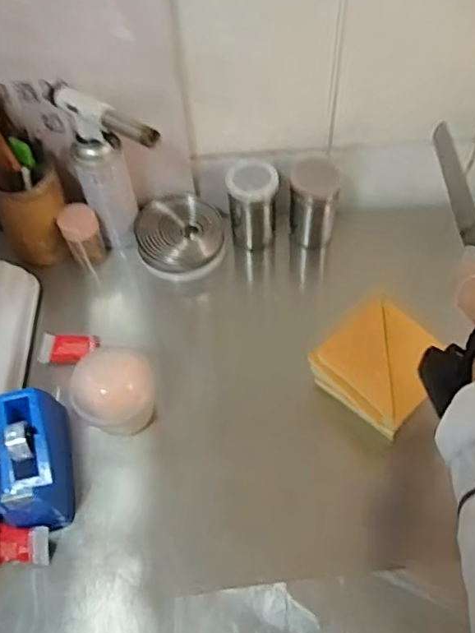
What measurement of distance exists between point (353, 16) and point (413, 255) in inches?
14.06

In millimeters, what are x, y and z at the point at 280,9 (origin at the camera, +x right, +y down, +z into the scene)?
(46, -330, 625)

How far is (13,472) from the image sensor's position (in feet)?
1.947

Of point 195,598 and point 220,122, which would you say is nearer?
point 195,598

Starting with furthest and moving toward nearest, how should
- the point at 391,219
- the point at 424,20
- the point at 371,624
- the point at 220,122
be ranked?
1. the point at 391,219
2. the point at 220,122
3. the point at 424,20
4. the point at 371,624

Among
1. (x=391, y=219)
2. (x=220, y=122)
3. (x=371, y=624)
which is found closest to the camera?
(x=371, y=624)

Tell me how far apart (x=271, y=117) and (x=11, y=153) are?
0.320 meters

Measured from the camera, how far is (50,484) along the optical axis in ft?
1.957

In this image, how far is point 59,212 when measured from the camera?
2.508 ft

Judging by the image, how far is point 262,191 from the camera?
0.738 metres

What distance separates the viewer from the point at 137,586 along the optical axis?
579 millimetres

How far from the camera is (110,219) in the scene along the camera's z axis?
31.01 inches

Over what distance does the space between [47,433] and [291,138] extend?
47.1cm

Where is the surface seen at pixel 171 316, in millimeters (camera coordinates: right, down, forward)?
(-124, 0, 1082)

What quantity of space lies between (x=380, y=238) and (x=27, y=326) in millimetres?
521

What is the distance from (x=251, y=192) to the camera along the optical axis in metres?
0.739

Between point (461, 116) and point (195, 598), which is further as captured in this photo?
point (461, 116)

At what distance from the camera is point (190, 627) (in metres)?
0.557

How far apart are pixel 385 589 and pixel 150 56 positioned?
623 mm

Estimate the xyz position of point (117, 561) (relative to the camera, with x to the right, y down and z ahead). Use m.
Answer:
(-0.125, 0.254, 0.598)

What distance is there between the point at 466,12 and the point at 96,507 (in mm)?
680

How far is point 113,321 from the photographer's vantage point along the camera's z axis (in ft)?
3.408
